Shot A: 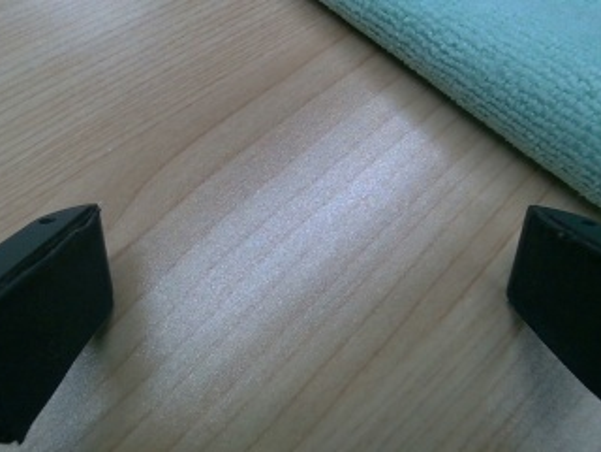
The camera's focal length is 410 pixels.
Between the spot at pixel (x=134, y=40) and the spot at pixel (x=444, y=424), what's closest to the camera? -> I'd say the spot at pixel (x=444, y=424).
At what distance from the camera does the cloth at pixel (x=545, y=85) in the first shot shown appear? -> Looks like 10.2 centimeters.
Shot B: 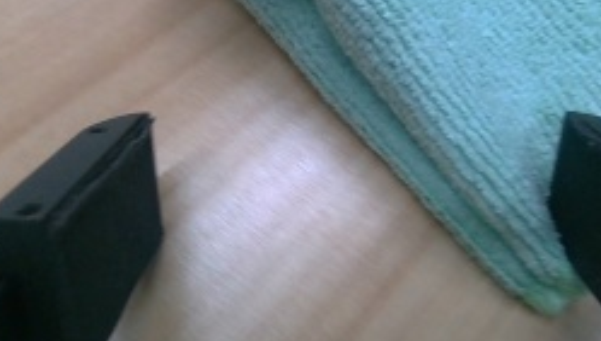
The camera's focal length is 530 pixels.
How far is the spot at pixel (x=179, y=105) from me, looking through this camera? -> Looks like 11.5 centimeters.
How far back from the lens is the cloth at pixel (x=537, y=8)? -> 10.3 centimeters from the camera.
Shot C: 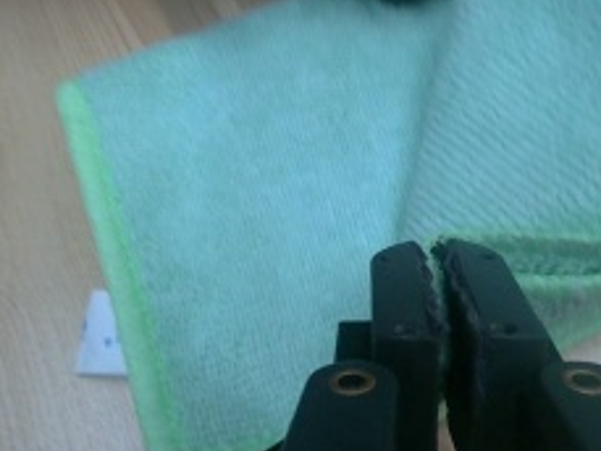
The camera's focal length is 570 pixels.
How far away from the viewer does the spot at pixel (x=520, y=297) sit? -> It's 7.8 centimeters away.
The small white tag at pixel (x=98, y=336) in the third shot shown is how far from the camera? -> Around 14.6 centimeters.
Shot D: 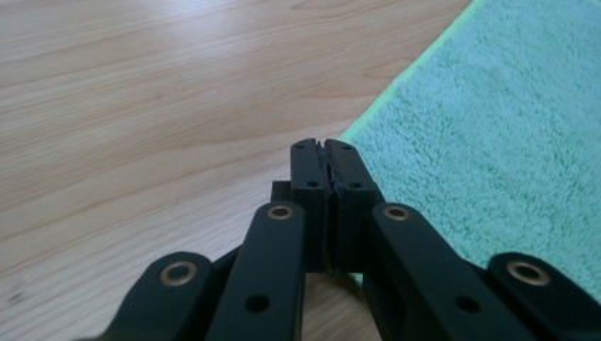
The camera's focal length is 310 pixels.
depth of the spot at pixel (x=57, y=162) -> Around 10.8 centimeters.
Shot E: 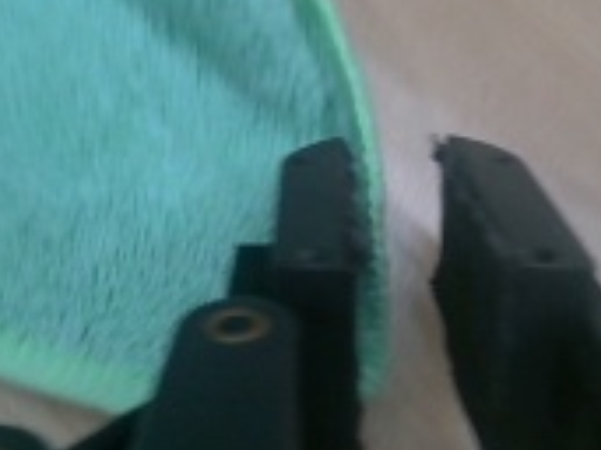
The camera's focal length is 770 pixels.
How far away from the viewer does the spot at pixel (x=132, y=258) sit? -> The depth is 10.9 centimeters.
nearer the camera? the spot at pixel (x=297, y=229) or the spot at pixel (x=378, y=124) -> It's the spot at pixel (x=297, y=229).
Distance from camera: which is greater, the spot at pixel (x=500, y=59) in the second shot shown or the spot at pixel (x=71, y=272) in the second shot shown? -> The spot at pixel (x=500, y=59) in the second shot shown, I'd say.
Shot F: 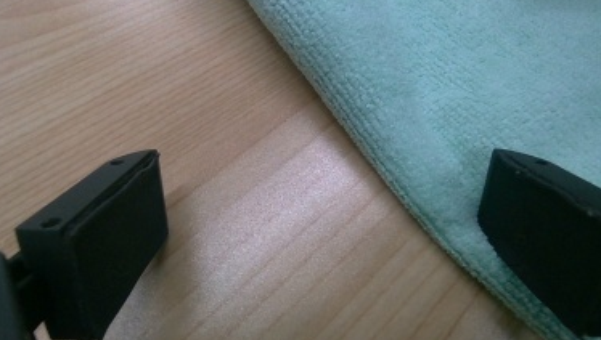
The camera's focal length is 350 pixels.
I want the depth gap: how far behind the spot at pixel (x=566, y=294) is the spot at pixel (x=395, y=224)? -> About 3.5 centimeters.
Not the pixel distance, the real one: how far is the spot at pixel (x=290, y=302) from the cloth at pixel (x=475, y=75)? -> It's about 8.6 centimeters.
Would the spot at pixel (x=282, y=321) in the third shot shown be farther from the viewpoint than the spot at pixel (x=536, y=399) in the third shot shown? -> Yep.
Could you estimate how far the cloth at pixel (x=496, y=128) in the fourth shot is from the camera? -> 13.3 centimeters from the camera.
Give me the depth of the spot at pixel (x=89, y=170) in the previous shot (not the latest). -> Maybe 11.7 centimeters.
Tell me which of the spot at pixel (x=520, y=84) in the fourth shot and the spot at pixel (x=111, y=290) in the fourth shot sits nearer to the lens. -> Looks like the spot at pixel (x=111, y=290) in the fourth shot.
